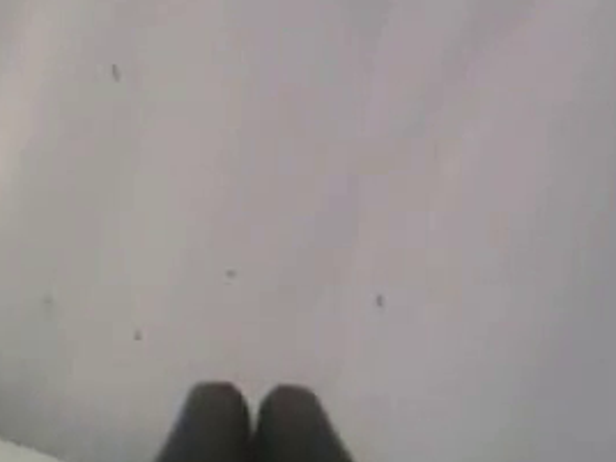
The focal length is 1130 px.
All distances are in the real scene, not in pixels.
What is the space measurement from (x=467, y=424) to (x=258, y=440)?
23.61 inches

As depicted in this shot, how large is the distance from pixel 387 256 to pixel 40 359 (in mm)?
285

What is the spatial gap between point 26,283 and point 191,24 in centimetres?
23.6

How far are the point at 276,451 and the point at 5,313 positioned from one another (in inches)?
29.19

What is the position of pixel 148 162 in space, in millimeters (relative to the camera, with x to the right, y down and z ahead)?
(-103, -44, 722)

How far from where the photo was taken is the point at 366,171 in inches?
26.12

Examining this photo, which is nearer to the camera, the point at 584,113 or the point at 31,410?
the point at 584,113

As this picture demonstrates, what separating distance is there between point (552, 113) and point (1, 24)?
0.364 metres

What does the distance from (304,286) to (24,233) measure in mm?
214

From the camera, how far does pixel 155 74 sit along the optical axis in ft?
2.300

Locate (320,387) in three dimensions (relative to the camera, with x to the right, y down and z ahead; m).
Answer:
(0.008, 0.098, 0.717)

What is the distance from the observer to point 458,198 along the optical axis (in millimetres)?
646

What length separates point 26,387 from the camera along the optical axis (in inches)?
32.30

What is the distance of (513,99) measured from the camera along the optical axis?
617 mm

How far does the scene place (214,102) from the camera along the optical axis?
0.689 meters

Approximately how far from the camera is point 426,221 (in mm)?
658

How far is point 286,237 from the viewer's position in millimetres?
697

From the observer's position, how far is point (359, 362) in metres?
0.701

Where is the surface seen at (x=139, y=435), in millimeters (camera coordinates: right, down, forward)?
(-118, 143, 791)
